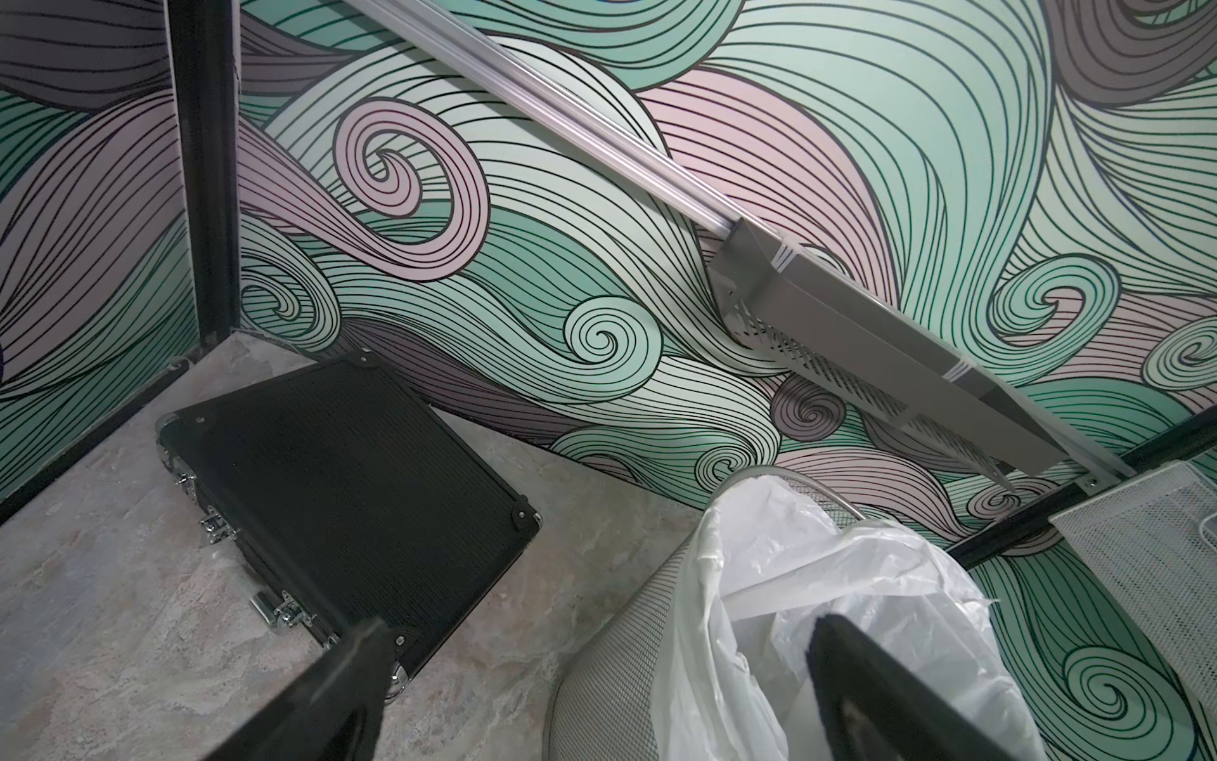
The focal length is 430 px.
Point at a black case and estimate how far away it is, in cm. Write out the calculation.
Position in the image: (374, 521)
Opposite edges: (237, 391), (466, 614)
Size in the image = sqrt((466 - 237)^2 + (614 - 391)^2) = 320 px
True size: about 29.8 cm
Depth = focal length * true size / size in the image = 430 * 29.8 / 320 = 40.0 cm
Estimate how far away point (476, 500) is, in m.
0.455
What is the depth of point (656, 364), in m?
0.583
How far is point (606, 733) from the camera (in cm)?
31.8
